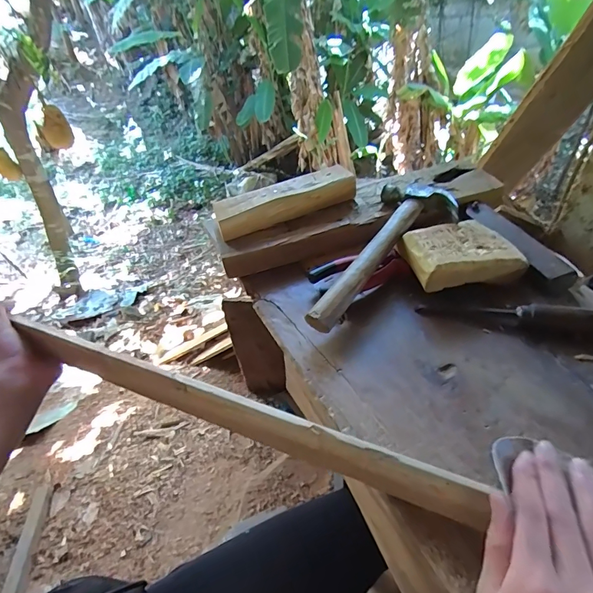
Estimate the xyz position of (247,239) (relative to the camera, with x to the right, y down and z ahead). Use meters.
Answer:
(-0.073, -0.084, 0.584)

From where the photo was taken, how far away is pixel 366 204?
61.9 centimetres

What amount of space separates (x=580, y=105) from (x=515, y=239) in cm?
44.8

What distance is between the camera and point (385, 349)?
0.455 m

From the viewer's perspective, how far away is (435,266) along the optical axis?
470 millimetres

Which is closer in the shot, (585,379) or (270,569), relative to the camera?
(585,379)

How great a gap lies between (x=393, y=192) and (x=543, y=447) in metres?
0.409

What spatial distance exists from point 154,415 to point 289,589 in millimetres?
986

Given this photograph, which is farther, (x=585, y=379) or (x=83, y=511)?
(x=83, y=511)

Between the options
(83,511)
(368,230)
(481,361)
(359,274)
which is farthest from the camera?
(83,511)

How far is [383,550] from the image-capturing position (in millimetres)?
397

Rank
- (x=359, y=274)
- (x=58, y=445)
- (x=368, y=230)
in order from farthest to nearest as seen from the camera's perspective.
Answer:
1. (x=58, y=445)
2. (x=368, y=230)
3. (x=359, y=274)

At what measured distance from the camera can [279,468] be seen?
3.647 ft

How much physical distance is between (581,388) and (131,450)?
1.243 m

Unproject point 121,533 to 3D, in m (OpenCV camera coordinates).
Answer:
(-0.461, 0.626, 1.038)

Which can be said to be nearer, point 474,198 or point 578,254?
point 474,198

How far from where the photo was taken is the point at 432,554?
30.9 cm

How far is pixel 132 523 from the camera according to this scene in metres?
1.056

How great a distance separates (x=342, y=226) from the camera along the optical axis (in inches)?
22.76

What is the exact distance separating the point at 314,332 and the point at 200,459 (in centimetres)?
88.8

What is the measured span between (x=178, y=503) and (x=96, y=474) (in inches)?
11.95

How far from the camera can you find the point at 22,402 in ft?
1.460

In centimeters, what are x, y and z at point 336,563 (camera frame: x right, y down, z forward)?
(5.4, 36.0, 53.0)
